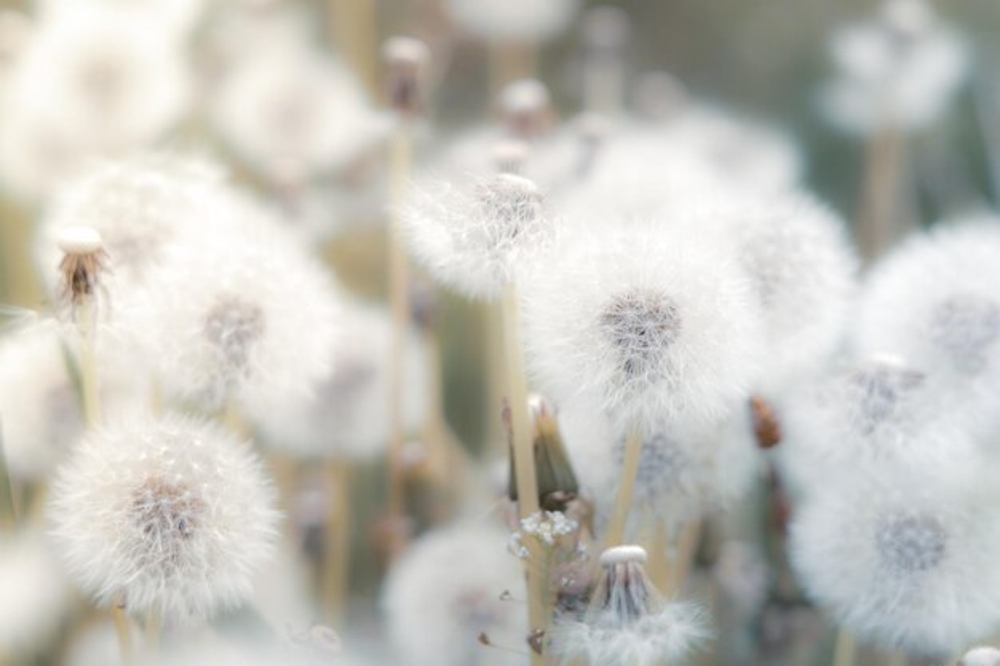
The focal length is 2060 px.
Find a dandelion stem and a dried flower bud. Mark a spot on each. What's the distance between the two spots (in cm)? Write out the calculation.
Dandelion stem: pixel (398, 317), depth ~ 52.0 cm
Dried flower bud: pixel (80, 264), depth ~ 39.4 cm
Offset across the image ~ 5.5 cm
Depth offset = 52.0 - 39.4 = 12.6 cm
Total distance = sqrt(offset across the image**2 + depth offset**2) = sqrt(5.5**2 + 12.6**2) = 13.7 cm
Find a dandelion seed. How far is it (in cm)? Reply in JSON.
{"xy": [641, 325], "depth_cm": 39.2}
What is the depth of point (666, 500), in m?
0.422
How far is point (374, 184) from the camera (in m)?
0.652
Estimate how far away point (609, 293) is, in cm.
39.4
